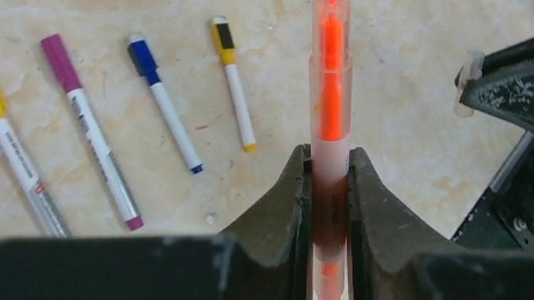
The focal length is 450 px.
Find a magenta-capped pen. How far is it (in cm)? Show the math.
Location: (53, 48)
Opposite edges: (49, 37), (137, 227)
Apparent size = √((137 − 49)² + (227 − 37)²) = 209 px
Real size ≈ 13.7 cm
Depth = focal length × real size ÷ apparent size = 450 × 13.7 ÷ 209 = 29.5 cm
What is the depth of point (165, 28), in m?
0.351
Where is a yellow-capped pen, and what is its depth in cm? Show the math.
Location: (221, 28)
Opposite edges: (216, 16), (252, 150)
Apparent size = √((252 − 216)² + (150 − 16)²) = 139 px
Real size ≈ 11.2 cm
Depth = focal length × real size ÷ apparent size = 450 × 11.2 ÷ 139 = 36.3 cm
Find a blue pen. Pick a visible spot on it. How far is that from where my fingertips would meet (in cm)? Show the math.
Where the fingertips would meet: at (333, 159), depth ≈ 14.9 cm
Blue pen: at (138, 49), depth ≈ 32.1 cm
Ahead = object depth − fingertip depth = 32.1 − 14.9 = 17.2 cm
Right of the fingertips ≈ -13.8 cm
Down from the fingertips ≈ -5.6 cm
Straight-line distance = √(ahead² + right² + down²) = √(17.2² + (-13.8)² + (-5.6)²) = 22.8 cm
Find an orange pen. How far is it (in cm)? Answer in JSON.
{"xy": [331, 65], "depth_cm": 9.7}
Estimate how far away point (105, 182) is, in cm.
29.5
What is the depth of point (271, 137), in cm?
37.1
